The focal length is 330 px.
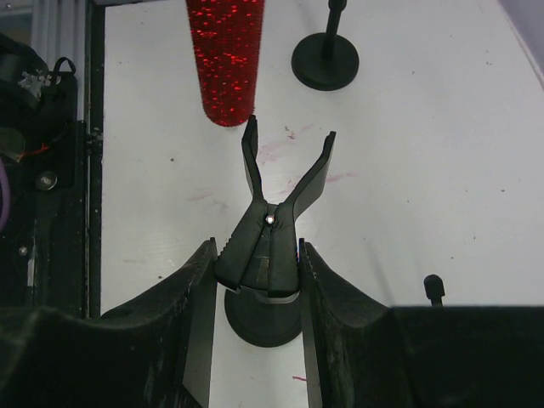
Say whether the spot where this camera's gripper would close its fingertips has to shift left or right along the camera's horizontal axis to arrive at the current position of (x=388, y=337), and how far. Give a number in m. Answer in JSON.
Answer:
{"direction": "right", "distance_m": 0.020}

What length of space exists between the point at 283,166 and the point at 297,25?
27.4 cm

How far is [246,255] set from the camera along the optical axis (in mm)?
131

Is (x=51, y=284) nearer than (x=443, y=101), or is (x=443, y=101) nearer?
(x=51, y=284)

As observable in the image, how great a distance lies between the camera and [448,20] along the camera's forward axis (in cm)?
58.4

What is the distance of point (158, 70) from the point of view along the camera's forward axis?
544 mm

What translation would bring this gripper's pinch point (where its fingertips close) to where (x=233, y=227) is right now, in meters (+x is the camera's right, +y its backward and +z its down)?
(-0.050, -0.309, 0.010)

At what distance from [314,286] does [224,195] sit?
0.388m

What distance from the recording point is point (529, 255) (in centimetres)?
44.6

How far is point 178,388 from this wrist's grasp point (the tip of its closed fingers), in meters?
0.078

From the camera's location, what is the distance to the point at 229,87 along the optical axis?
7.84 inches

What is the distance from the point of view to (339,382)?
64mm

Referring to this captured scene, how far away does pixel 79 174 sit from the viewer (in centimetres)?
48.0

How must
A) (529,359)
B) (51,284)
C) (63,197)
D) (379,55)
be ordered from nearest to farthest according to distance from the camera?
(529,359) → (51,284) → (63,197) → (379,55)

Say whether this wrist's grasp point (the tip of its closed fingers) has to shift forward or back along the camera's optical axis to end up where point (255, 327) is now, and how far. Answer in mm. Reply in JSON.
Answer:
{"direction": "forward", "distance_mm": 257}

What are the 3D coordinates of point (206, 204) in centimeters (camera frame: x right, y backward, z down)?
(-9.6, -46.8, -0.2)

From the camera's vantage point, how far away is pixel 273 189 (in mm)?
476

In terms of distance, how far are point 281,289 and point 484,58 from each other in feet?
2.046

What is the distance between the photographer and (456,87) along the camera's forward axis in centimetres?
53.6

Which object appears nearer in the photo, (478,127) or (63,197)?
(63,197)

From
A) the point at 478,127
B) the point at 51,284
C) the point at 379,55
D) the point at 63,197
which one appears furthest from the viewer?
the point at 379,55

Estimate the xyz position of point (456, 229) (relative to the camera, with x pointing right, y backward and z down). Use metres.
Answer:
(0.252, -0.457, 0.033)

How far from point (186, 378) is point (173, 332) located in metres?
0.016

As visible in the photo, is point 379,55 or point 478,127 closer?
point 478,127

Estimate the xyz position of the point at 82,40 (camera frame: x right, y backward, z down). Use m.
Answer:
(-0.330, -0.566, -0.284)

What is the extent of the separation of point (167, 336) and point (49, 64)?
0.649m

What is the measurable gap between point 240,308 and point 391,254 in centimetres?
21.0
